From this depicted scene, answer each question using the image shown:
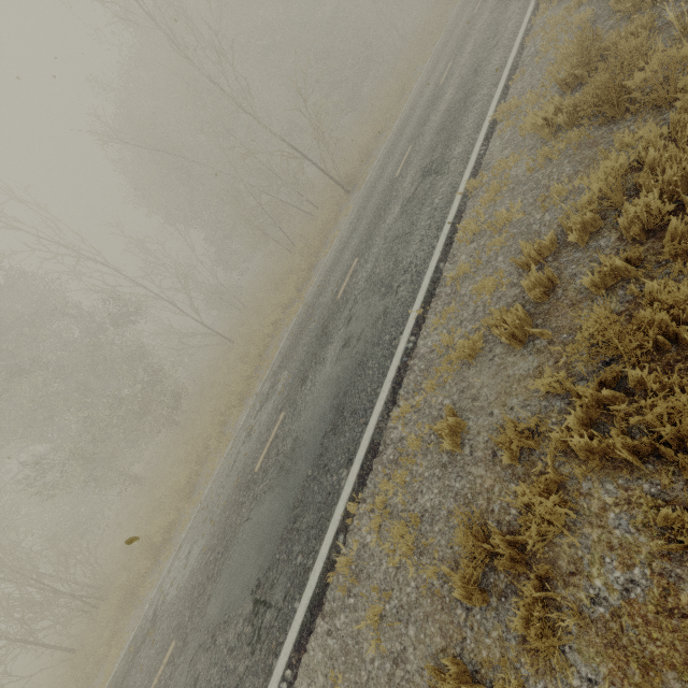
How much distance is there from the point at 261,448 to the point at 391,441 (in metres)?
4.50

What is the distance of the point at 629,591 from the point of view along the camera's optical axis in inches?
96.1

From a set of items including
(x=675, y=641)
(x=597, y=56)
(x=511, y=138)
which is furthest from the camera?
(x=511, y=138)

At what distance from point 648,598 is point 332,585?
11.6 feet

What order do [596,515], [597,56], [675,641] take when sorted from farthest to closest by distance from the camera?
[597,56] > [596,515] > [675,641]

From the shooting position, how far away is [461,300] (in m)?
5.66

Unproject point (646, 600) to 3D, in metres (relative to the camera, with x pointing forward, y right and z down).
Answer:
(2.37, 2.08, 1.76)

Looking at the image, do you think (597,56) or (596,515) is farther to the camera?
(597,56)

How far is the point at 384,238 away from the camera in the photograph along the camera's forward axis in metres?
9.34

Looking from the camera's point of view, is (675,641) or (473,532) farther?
(473,532)

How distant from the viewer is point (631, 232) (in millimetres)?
3594

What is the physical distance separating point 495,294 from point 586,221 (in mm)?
1376

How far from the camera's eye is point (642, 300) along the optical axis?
3.38 metres

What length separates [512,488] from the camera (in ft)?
11.3

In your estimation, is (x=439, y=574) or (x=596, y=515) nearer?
(x=596, y=515)

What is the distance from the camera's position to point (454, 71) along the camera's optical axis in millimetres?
12461

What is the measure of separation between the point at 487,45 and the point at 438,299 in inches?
409

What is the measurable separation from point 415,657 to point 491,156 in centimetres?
846

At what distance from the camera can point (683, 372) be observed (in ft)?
9.43

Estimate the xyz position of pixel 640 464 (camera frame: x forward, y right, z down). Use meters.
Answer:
(2.69, 2.32, 0.95)

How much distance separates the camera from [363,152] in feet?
62.2

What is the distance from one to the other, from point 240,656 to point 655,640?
5356mm

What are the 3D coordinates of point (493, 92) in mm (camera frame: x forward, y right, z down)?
(8688, 3787, -6339)
